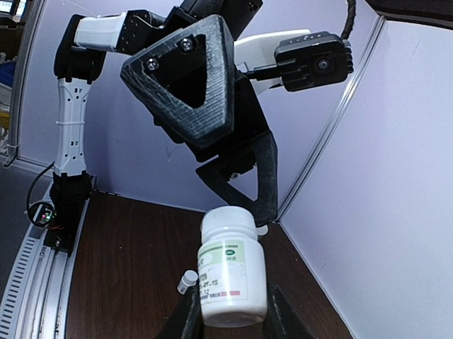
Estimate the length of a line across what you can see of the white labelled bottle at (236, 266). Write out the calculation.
Actual size ≈ 2.6 cm
Endpoints: (197, 269), (265, 264)
Size in pixels = sqrt((265 - 197)^2 + (269 - 264)^2) = 68 px
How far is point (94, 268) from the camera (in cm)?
42.2
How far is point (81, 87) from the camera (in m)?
0.38
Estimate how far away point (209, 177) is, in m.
0.18
